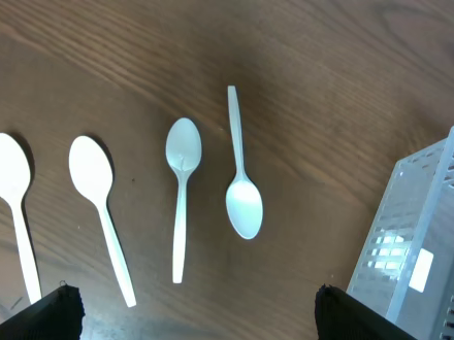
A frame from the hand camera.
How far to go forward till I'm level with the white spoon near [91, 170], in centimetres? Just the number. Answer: 22.9
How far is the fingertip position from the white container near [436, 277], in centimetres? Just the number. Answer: 38.4
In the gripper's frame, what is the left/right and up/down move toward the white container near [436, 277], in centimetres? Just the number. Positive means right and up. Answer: (26.5, -17.9)
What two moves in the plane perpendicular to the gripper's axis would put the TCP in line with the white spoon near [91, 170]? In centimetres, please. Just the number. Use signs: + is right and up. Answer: (-10.1, -5.8)
